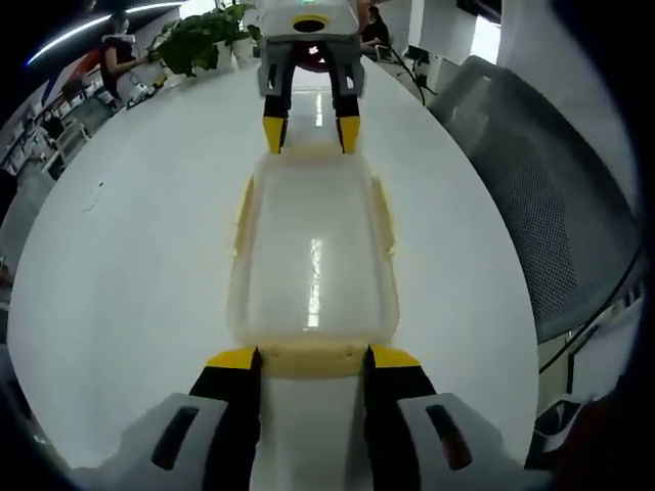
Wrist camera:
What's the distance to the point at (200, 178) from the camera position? About 20.5 cm.
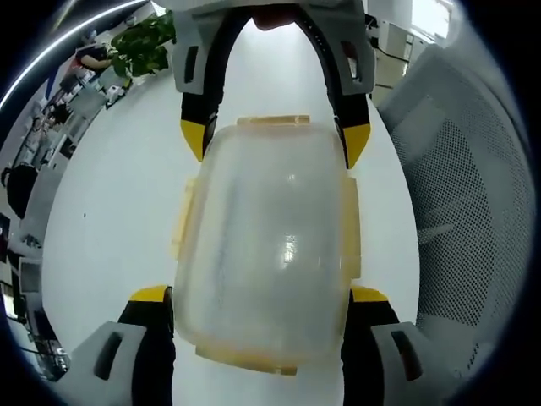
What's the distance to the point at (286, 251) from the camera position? About 12.8 cm.
